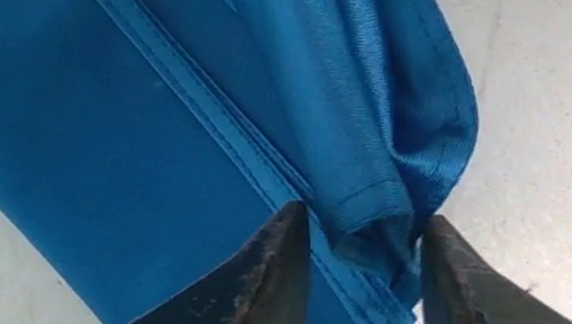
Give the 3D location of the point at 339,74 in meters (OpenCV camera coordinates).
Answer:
(0.012, -0.020, 0.152)

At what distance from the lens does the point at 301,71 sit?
6.10 inches

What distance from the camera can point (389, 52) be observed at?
16.2 cm

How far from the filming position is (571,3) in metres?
0.20

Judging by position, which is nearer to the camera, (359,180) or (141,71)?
(359,180)

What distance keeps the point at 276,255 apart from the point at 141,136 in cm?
10.7

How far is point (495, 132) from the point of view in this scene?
0.677ft

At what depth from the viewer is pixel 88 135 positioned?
0.21 meters

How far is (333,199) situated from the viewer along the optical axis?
14.8 cm

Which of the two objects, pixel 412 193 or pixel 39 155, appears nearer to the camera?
pixel 412 193

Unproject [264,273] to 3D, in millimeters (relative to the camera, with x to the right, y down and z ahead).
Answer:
(-3, 17, 108)

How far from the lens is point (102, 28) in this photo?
212 mm

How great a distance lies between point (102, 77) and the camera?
213 mm

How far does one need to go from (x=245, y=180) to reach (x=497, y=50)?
8.8 cm

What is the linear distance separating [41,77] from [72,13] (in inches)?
0.86

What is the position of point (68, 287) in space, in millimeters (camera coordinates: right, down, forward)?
(-67, 39, 220)

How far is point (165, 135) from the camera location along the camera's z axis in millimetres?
211

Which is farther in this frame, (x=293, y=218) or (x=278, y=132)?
(x=278, y=132)

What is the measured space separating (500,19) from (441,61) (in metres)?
0.05

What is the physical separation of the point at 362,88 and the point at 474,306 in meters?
0.07
